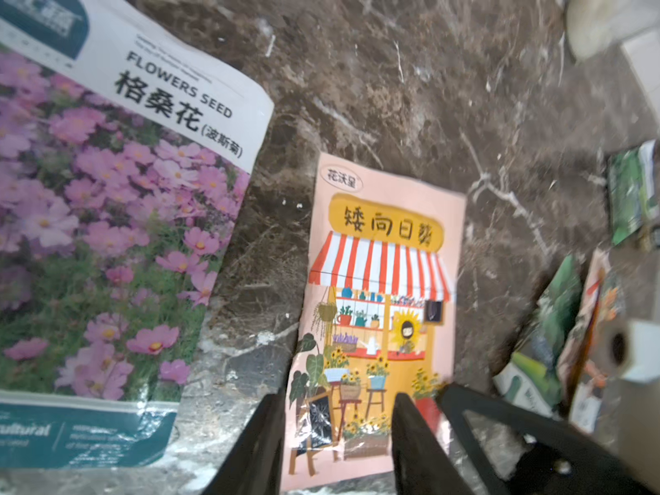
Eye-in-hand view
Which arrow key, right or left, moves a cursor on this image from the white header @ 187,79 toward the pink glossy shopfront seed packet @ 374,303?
right
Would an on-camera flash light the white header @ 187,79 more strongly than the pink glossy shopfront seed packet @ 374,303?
yes
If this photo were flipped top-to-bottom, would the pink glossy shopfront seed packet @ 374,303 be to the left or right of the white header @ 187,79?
right
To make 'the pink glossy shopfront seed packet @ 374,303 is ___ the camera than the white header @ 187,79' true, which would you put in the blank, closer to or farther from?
farther from
